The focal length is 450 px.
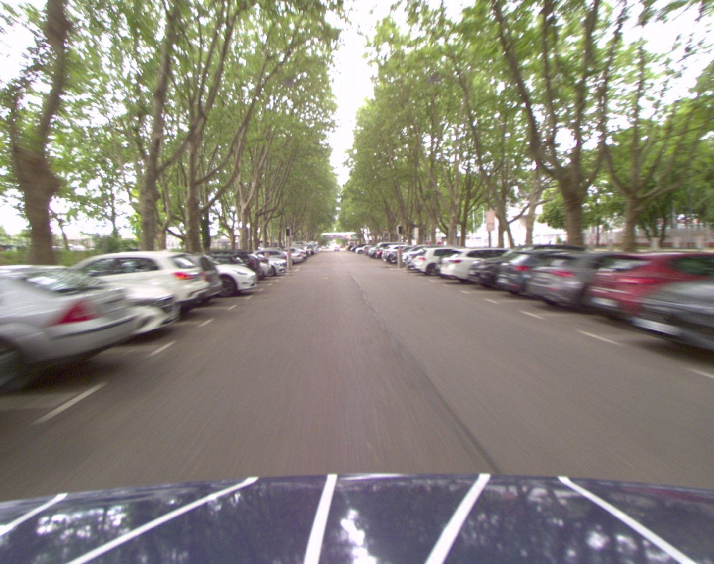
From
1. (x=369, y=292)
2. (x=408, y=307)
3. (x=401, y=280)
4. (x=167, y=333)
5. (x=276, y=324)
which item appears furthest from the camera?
(x=401, y=280)

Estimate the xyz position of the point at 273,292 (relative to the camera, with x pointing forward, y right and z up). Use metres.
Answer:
(17.08, -3.24, -0.36)

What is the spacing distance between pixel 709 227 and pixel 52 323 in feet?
203

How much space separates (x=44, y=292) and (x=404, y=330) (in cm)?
599

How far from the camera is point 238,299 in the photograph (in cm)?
1509

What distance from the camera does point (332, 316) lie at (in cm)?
1077

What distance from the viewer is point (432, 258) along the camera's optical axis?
23000 millimetres

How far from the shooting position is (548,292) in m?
10.5

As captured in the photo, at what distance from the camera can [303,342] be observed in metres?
8.08

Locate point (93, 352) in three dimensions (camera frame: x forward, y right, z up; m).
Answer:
(5.20, -3.10, -0.83)

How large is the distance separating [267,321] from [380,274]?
1511 cm

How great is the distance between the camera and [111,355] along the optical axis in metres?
5.57

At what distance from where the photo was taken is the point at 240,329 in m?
9.43

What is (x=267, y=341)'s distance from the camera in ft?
27.0

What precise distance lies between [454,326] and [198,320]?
238 inches

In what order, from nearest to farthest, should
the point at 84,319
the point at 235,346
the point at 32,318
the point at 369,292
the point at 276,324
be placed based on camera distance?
the point at 32,318 → the point at 84,319 → the point at 235,346 → the point at 276,324 → the point at 369,292

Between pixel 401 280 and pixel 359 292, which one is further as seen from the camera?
pixel 401 280

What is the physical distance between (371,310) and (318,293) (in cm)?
466

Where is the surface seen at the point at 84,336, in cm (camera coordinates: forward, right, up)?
(514, -318, -63)

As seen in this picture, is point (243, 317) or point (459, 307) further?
point (459, 307)

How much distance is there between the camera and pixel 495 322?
388 inches

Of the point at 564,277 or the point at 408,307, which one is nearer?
the point at 564,277

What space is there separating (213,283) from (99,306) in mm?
7424
